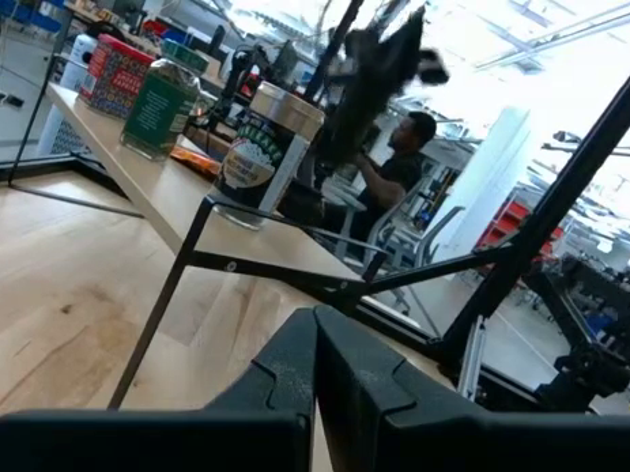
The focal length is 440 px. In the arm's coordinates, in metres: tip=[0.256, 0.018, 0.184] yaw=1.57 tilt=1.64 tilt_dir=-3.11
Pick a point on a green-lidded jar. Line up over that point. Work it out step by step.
Green-lidded jar: at (170, 86)
Spot straight below the gripper: below the picture
Offset right in the picture ≈ -0.131 m
Offset up in the picture ≈ 0.332 m
Picture right, in the arm's axes = (cos(yaw), sin(yaw)) = (cos(1.57), sin(1.57)) = (0.001, 1.000)
Picture up, in the arm's axes = (-sin(yaw), cos(yaw)) = (-1.000, 0.001)
Move = offset right · picture right + offset up · picture up = -0.131 · (0.001, 1.000) + 0.332 · (-1.000, 0.001) = (-0.332, -0.131) m
Target = tip + move = (0.256, 0.018) + (-0.332, -0.131) = (-0.076, -0.113) m
Distance to move = √((-0.332)² + (-0.131)²) = 0.357 m
Already lined up (within 0.02 m)? 0.357 ≥ 0.02, so no
